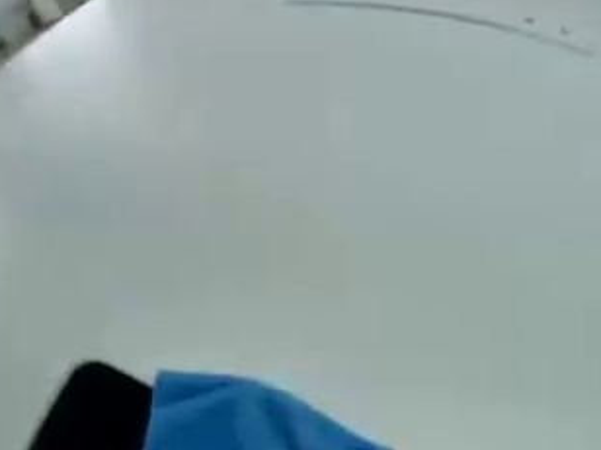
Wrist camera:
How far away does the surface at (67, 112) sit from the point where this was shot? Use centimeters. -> 31.5 centimeters.
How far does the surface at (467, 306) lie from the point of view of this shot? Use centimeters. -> 15.3 centimeters.
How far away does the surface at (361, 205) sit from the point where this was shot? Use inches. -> 7.6 inches.
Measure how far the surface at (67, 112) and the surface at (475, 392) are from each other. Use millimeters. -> 363 millimeters.
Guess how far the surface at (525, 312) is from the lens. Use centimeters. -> 14.8 centimeters.
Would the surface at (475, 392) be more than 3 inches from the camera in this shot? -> Yes.
